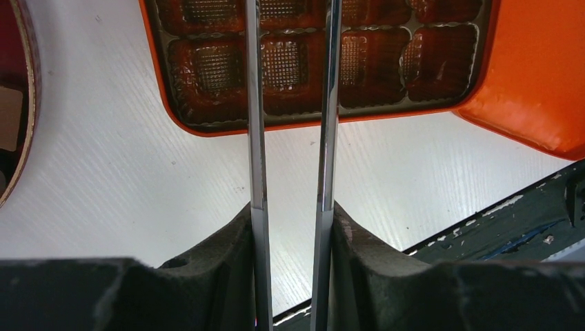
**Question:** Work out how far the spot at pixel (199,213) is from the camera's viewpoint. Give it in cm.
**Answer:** 23.3 centimetres

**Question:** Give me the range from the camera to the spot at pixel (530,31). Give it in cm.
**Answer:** 22.9 centimetres

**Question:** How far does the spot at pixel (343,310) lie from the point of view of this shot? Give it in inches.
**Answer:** 3.6 inches

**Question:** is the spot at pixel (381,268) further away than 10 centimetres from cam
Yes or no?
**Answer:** no

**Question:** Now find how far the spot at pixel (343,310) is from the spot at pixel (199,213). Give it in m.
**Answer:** 0.168 metres

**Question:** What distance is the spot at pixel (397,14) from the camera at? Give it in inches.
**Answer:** 6.5 inches

